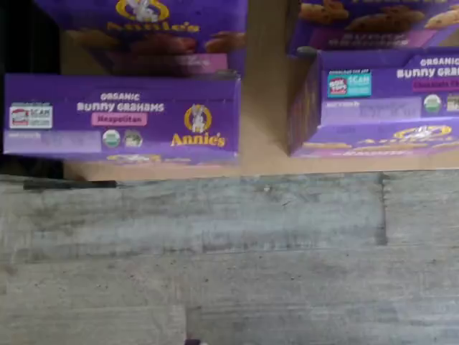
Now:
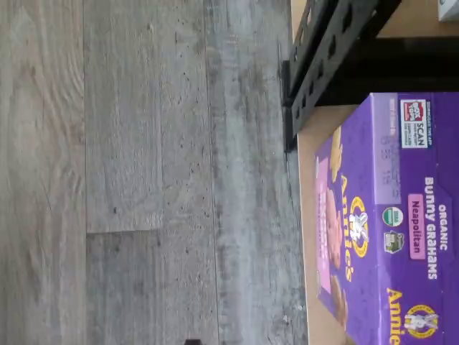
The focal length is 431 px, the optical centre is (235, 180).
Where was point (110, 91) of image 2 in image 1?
hidden
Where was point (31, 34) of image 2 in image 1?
out of view
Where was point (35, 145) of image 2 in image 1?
hidden
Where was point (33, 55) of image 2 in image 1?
out of view
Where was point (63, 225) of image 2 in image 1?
hidden
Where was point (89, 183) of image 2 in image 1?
hidden
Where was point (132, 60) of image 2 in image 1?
out of view
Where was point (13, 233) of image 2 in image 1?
out of view
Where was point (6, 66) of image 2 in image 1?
out of view
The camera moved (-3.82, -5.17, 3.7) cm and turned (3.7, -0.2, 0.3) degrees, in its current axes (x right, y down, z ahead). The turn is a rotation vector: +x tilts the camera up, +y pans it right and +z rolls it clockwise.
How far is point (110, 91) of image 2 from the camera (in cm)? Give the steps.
Match in image 1: hidden, so can't triangulate
Depth by eye ≈ 51.9 cm
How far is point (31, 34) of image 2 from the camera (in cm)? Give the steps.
Match in image 1: out of view, so can't triangulate
Depth by eye ≈ 53.5 cm
